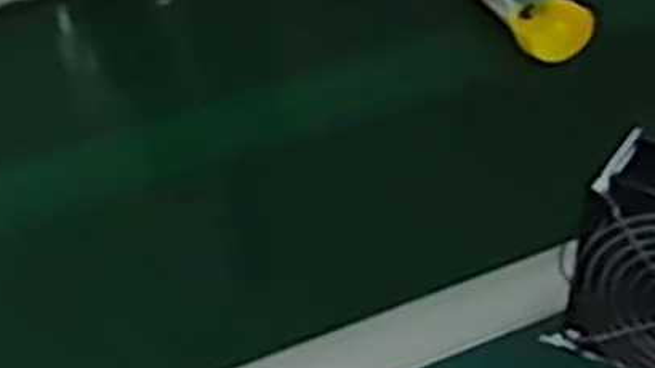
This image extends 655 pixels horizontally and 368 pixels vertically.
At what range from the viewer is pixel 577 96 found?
874mm

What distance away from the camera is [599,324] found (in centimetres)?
60.7

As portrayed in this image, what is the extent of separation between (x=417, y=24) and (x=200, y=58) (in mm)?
174

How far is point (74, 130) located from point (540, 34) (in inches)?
27.37

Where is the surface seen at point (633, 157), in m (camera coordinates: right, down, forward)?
(0.136, -0.012, 0.565)

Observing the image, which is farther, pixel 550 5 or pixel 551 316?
pixel 550 5

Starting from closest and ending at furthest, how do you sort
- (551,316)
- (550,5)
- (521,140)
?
(551,316) < (550,5) < (521,140)

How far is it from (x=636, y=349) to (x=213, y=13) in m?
0.476

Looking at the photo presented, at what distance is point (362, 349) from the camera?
63.9 cm

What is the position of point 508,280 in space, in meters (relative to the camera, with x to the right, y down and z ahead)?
(0.095, 0.051, 0.658)

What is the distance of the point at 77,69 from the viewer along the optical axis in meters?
1.329

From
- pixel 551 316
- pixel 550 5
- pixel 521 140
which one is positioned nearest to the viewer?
pixel 551 316

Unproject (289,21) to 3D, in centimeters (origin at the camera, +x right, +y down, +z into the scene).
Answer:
(-2.9, -12.3, 96.1)

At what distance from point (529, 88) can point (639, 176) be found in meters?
0.312

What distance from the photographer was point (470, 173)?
3.211 feet

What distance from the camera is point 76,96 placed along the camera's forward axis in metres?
1.359

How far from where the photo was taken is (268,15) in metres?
0.960

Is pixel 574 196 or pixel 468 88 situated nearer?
pixel 468 88

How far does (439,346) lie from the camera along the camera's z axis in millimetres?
647

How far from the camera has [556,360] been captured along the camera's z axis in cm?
63.1

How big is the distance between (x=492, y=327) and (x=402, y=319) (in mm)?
50

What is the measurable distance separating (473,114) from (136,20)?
27.9 centimetres
